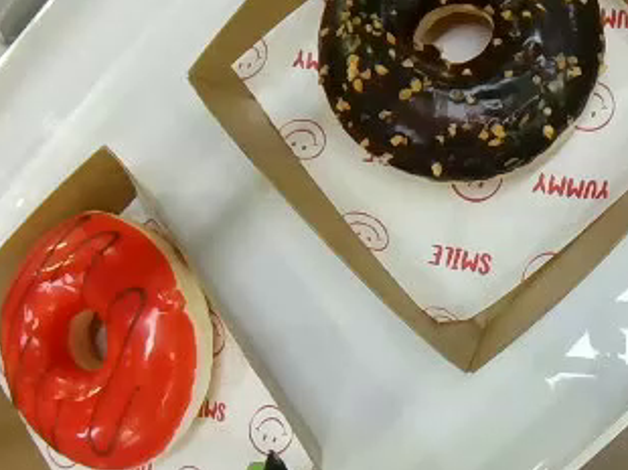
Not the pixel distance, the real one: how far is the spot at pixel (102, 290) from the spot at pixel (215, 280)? about 4.3 centimetres
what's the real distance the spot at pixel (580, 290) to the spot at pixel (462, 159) about 5.9 centimetres
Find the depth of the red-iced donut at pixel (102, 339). about 26.1 centimetres
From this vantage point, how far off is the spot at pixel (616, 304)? about 22.2 centimetres
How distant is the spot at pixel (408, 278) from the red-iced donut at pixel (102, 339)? about 11.3 centimetres
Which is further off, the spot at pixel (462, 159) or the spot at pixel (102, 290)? the spot at pixel (102, 290)
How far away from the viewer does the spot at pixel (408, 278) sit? about 24.7 centimetres
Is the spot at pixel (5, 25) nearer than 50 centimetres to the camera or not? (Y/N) Y
